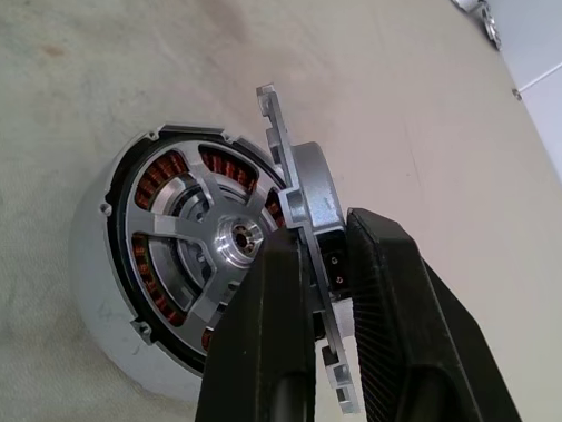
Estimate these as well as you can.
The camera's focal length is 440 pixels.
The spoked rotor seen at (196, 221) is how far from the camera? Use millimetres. 143
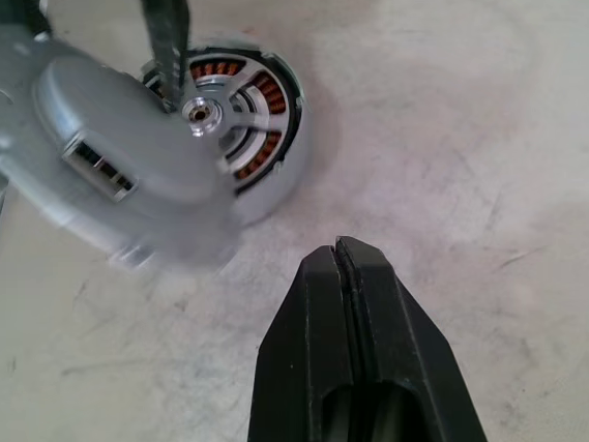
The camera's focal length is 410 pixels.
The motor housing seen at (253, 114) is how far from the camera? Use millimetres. 196
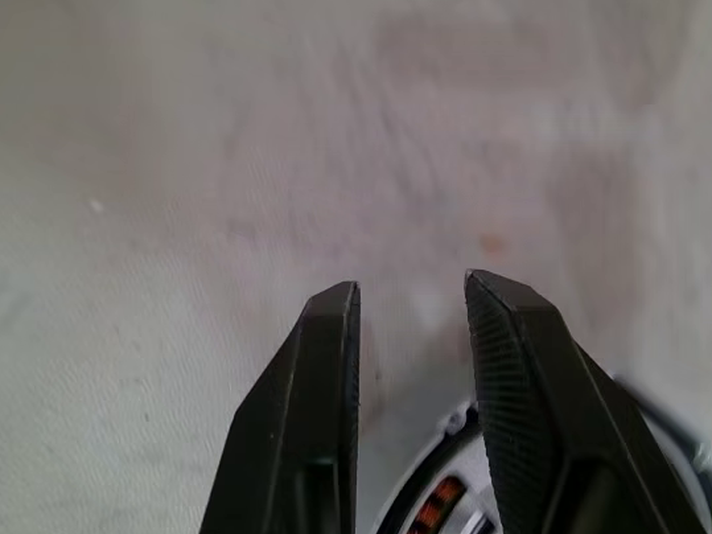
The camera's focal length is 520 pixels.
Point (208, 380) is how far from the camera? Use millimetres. 113
